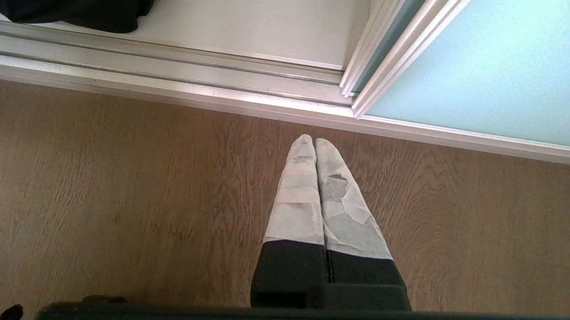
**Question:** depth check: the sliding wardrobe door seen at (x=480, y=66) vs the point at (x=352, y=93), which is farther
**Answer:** The point at (x=352, y=93).

